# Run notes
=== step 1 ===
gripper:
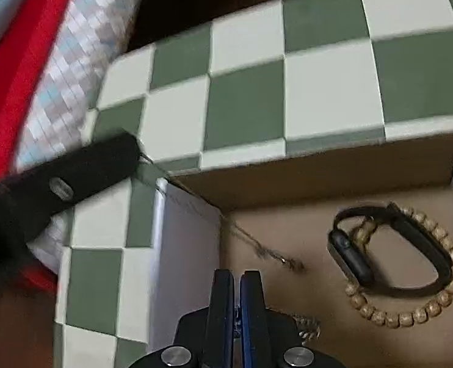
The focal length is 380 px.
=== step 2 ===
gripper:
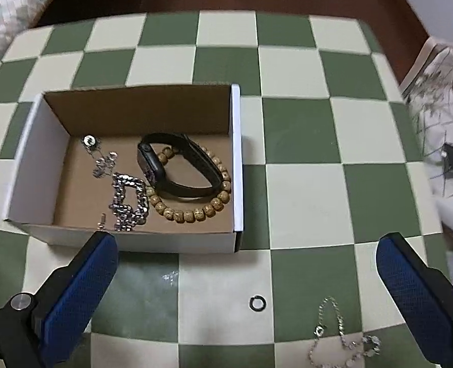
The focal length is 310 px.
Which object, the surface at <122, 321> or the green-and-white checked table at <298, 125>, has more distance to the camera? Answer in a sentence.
Of the two, the surface at <122, 321> and the green-and-white checked table at <298, 125>, the farther is the green-and-white checked table at <298, 125>.
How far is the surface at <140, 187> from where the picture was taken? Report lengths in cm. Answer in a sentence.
The surface at <140, 187> is at a depth of 27.8 cm.
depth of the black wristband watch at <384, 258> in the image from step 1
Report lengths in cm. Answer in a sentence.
The distance from the camera to the black wristband watch at <384, 258> in the image from step 1 is 21.9 cm.
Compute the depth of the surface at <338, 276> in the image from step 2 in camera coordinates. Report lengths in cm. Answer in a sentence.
The distance between the lens and the surface at <338, 276> in the image from step 2 is 24.9 cm.
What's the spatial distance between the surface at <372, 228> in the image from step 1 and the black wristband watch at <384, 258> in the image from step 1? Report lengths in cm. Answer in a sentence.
The vector from the surface at <372, 228> in the image from step 1 to the black wristband watch at <384, 258> in the image from step 1 has a length of 2.1 cm.
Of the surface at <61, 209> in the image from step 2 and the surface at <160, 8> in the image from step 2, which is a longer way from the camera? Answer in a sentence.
Seen from the camera, of the surface at <61, 209> in the image from step 2 and the surface at <160, 8> in the image from step 2 the further one is the surface at <160, 8> in the image from step 2.
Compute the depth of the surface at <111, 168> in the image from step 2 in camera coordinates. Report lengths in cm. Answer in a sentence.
The surface at <111, 168> in the image from step 2 lies at roughly 28.7 cm from the camera.
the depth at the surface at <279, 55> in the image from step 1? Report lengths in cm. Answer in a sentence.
The surface at <279, 55> in the image from step 1 is at a depth of 31.2 cm.
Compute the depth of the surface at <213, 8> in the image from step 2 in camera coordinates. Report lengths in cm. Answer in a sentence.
The surface at <213, 8> in the image from step 2 is at a depth of 104.1 cm.
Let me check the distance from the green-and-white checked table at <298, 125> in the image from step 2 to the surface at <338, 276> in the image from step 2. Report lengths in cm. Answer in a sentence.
Measured in 3D, the distance from the green-and-white checked table at <298, 125> in the image from step 2 to the surface at <338, 276> in the image from step 2 is 15.3 cm.
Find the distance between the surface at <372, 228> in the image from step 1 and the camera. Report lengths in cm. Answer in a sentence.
Looking through the camera, the surface at <372, 228> in the image from step 1 is about 22.6 cm away.
